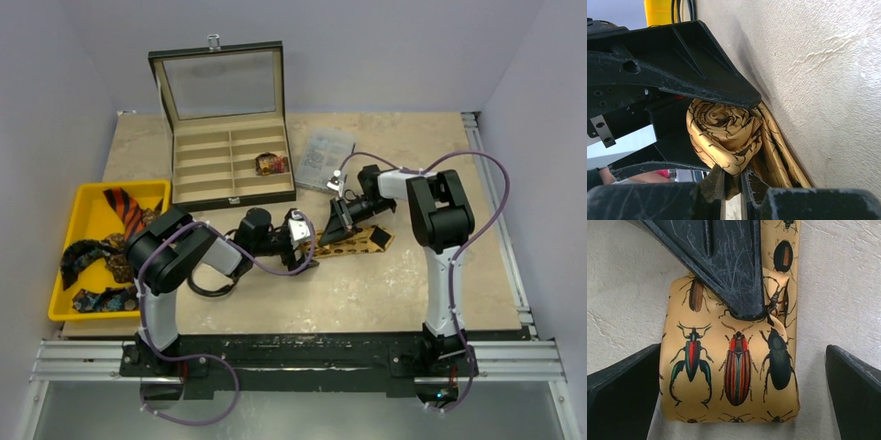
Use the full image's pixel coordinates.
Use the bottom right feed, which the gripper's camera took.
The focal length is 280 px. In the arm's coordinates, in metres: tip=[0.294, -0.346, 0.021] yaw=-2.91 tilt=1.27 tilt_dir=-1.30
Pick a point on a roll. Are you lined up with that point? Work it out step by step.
Roll: at (729, 369)
Where the gripper would land if lowered straight down: (744, 351)
Error right in the picture ≈ -0.001 m
Error up in the picture ≈ -0.016 m
Picture right, in the arm's axes = (cos(yaw), sin(yaw)) = (cos(-2.91), sin(-2.91)) = (-0.973, -0.230)
Picture up, in the arm's axes = (-sin(yaw), cos(yaw)) = (0.230, -0.973)
Move = error right · picture right + error up · picture up = -0.001 · (-0.973, -0.230) + (-0.016) · (0.230, -0.973) = (-0.003, 0.016) m
Target = tip + move = (0.294, -0.346) + (-0.003, 0.016) = (0.291, -0.330) m
Distance to move = √((-0.003)² + 0.016²) = 0.016 m
Lined up (within 0.02 m)? 0.016 < 0.02, so yes
